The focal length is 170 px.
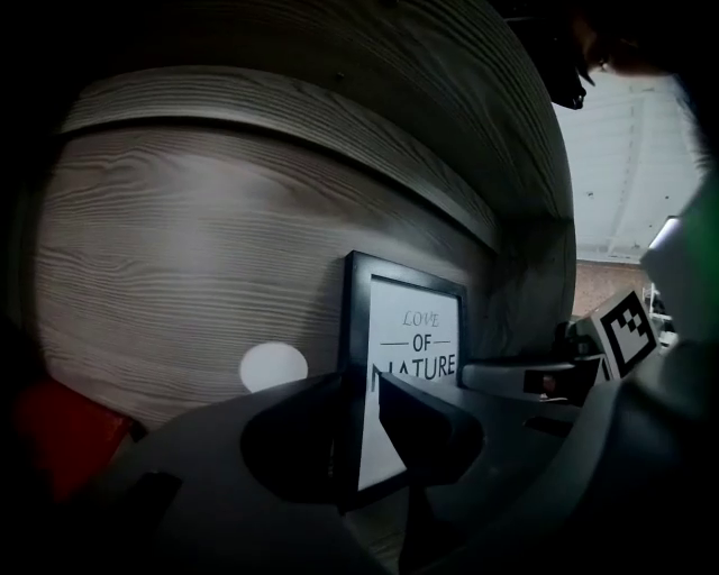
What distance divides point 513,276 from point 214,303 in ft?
1.174

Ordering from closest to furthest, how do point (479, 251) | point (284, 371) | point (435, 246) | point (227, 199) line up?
point (227, 199) → point (284, 371) → point (435, 246) → point (479, 251)

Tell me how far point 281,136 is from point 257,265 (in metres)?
0.093

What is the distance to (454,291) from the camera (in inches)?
6.39

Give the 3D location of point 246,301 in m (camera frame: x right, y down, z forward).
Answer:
(-0.075, 0.011, 0.100)

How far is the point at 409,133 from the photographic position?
0.406ft

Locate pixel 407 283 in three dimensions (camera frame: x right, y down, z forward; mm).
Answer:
(39, -2, 135)

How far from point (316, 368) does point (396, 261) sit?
11.5 cm

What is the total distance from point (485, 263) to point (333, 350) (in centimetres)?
26.1

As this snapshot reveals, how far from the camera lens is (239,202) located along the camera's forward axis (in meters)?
0.090

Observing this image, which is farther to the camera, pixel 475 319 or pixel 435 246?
pixel 475 319

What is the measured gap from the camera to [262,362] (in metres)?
0.108

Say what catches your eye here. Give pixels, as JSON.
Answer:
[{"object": "grey wood-grain back panel", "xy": [192, 258]}]

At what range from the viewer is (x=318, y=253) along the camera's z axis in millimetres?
119

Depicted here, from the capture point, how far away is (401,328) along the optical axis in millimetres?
133

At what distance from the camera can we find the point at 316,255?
0.118 metres

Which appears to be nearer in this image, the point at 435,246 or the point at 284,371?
the point at 284,371

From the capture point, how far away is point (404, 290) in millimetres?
136
